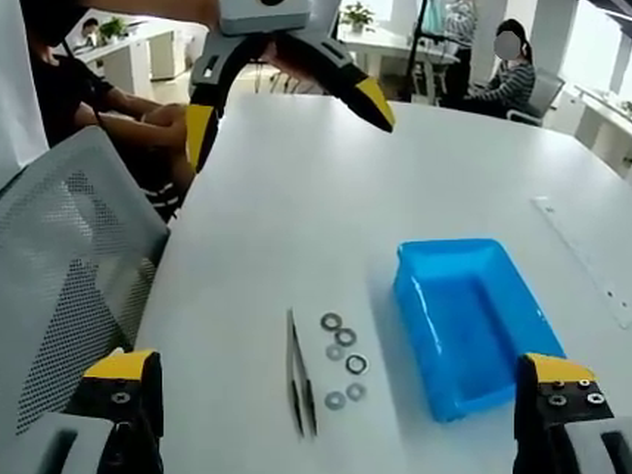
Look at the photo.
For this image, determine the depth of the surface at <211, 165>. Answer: 46.8 cm.
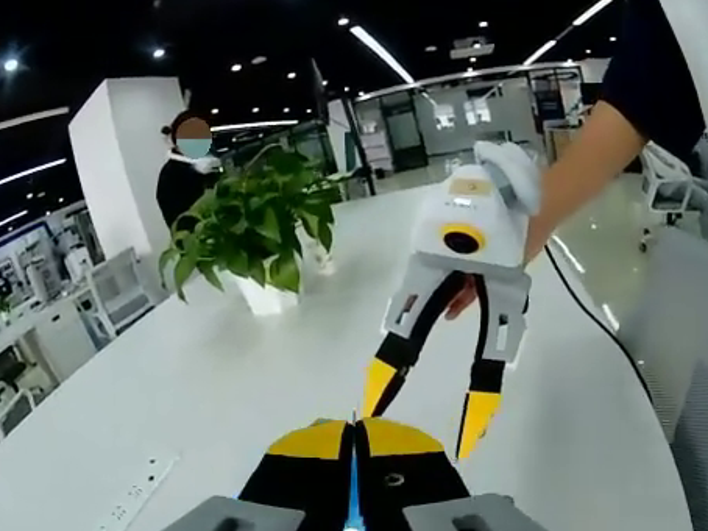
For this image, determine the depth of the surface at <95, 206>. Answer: 268.5 cm.
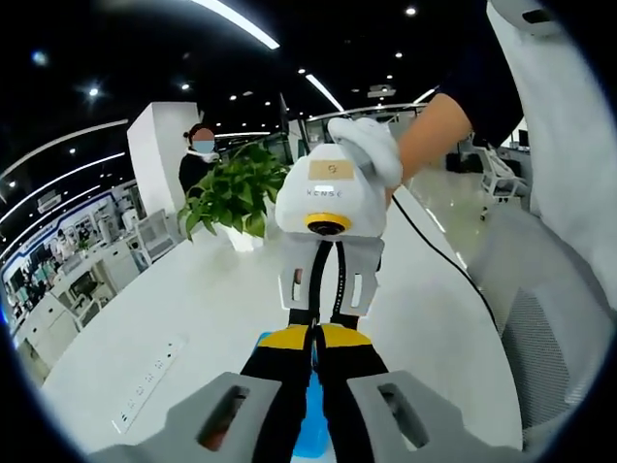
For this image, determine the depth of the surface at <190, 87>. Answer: 242.5 cm.
